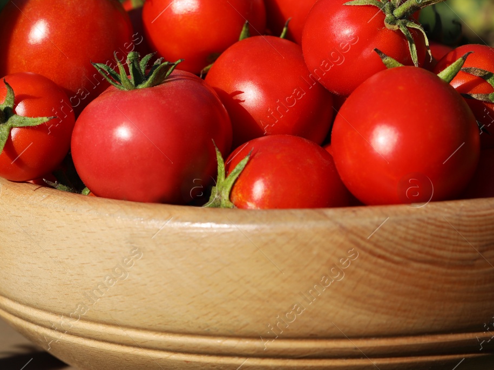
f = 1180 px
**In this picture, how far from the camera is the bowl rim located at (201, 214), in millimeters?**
~385 millimeters

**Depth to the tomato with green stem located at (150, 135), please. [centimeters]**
~41.8 centimeters

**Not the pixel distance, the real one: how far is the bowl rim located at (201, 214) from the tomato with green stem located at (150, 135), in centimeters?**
~4.6 centimeters

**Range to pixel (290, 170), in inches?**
~16.3 inches

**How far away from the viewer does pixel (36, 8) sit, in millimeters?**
~472 millimeters

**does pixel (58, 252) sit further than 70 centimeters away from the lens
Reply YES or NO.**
NO

